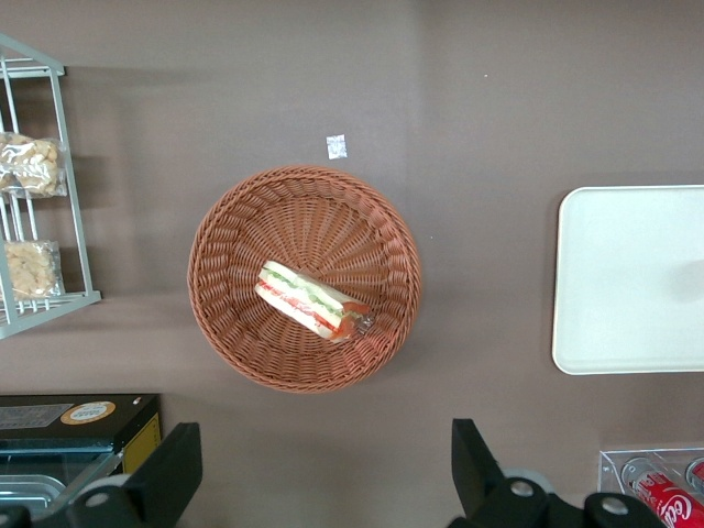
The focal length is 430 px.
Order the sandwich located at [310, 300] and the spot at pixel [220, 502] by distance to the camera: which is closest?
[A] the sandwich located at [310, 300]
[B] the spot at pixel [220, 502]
A
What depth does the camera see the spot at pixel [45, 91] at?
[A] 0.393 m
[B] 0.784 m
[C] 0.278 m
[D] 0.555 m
D
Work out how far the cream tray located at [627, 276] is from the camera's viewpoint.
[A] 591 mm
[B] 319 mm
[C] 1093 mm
A
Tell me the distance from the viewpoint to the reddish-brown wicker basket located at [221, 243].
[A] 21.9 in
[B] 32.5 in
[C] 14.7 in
A
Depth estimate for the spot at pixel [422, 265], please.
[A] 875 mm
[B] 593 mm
B
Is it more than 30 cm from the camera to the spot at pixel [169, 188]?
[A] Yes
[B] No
A
